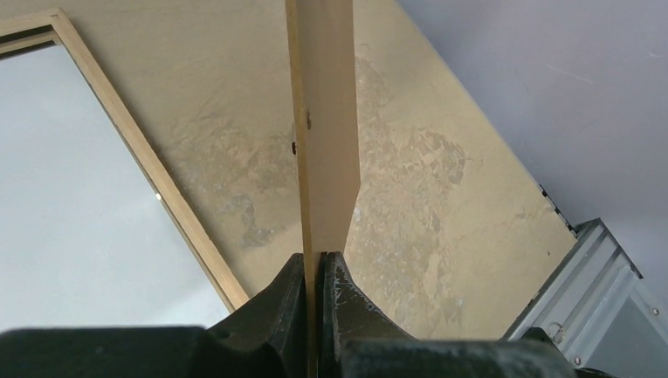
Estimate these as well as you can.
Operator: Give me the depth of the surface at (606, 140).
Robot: About 17.8in
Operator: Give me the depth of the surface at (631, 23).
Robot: About 14.9in
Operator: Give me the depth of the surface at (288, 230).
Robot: About 14.6in
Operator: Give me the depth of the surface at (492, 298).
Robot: About 16.7in
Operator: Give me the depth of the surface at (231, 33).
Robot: About 16.6in
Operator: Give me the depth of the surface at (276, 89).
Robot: About 16.4in
